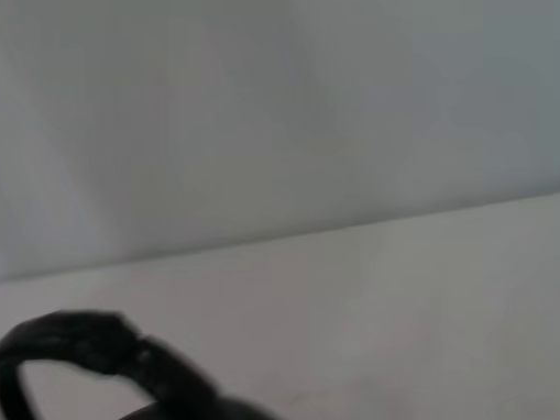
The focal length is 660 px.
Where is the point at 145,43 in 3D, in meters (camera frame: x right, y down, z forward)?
(-0.106, -0.132, 0.528)

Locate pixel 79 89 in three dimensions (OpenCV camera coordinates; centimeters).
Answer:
(-17.3, -10.4, 57.9)

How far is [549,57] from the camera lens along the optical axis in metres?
0.426

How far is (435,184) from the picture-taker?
510mm

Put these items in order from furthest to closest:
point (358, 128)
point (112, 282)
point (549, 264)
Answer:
point (112, 282)
point (358, 128)
point (549, 264)

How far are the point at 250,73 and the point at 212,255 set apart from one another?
0.173 m

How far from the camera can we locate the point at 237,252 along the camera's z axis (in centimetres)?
58.1

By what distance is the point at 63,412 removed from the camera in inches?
18.47

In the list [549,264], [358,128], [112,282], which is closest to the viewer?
[549,264]

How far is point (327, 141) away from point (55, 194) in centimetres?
30.2

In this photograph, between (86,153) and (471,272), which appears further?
(86,153)

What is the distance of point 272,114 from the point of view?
0.524m

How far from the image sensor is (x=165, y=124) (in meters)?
0.568

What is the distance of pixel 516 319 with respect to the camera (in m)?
0.372

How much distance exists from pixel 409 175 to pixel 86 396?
28.8 cm

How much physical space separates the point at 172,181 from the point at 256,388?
0.250 meters

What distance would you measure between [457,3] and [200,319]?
0.943 feet

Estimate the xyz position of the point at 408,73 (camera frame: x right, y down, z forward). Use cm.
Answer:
(9.0, -9.5, 46.6)

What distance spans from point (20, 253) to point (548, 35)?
0.582m

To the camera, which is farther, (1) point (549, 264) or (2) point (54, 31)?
(2) point (54, 31)

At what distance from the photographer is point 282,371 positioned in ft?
1.362

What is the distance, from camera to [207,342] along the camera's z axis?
0.476 m
